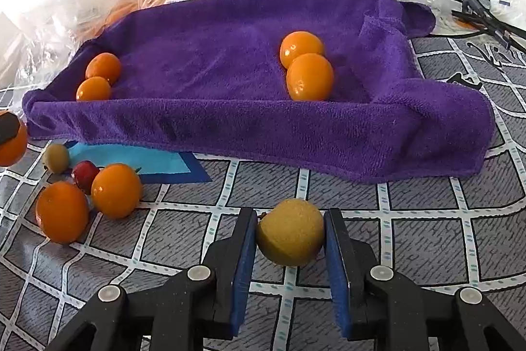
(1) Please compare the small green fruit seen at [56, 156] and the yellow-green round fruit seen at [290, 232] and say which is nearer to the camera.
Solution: The yellow-green round fruit is closer.
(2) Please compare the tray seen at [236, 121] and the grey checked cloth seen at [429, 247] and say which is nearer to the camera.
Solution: The grey checked cloth is closer.
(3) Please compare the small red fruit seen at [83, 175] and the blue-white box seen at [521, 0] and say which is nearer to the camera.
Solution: The small red fruit is closer.
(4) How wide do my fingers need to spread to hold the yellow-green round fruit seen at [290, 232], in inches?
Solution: 1.1 inches or so.
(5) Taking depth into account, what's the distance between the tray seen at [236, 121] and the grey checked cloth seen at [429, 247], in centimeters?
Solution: Just about 12.0 centimeters.
